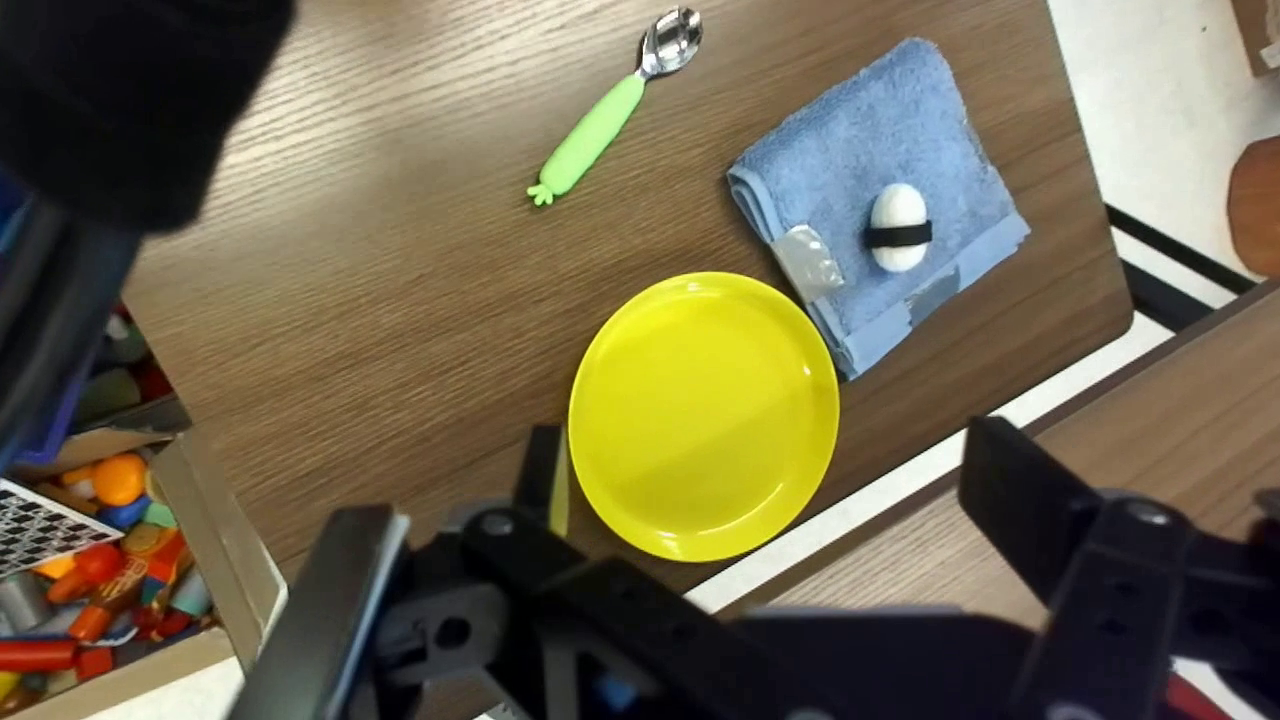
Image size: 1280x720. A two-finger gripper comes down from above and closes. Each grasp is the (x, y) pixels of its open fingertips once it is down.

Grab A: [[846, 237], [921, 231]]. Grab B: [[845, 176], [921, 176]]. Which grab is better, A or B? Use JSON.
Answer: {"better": "A", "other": "slips"}

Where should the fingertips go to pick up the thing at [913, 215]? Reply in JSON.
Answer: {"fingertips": [[834, 217], [936, 243]]}

